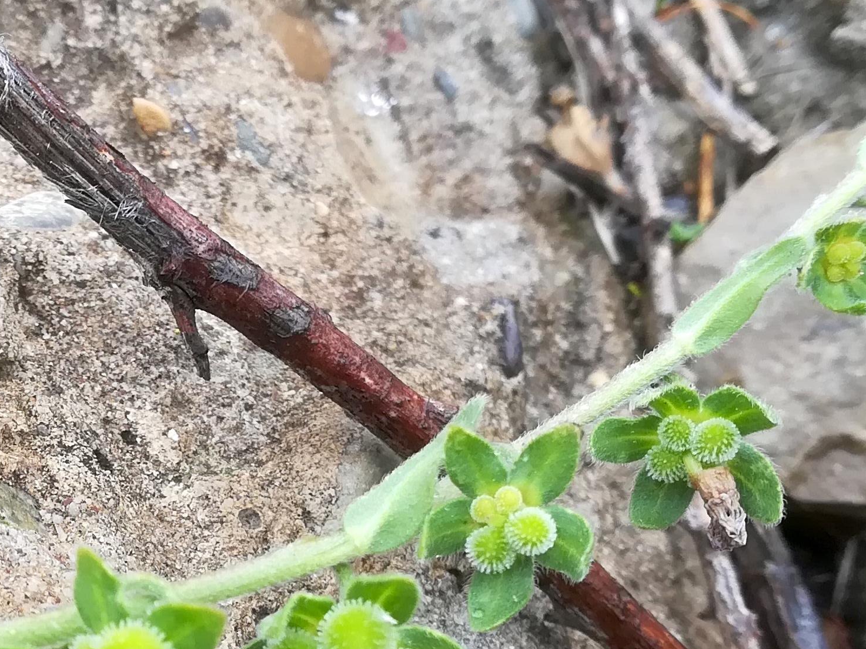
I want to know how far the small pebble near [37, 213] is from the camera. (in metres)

Around 0.161 metres.

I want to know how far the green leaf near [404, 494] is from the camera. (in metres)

Around 0.126 metres.

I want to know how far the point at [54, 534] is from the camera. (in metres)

Around 0.142 metres.

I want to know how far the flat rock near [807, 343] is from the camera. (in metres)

Around 0.191 metres.

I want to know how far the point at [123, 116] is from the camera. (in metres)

Around 0.176 metres.

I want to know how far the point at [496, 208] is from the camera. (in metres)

Around 0.207 metres.

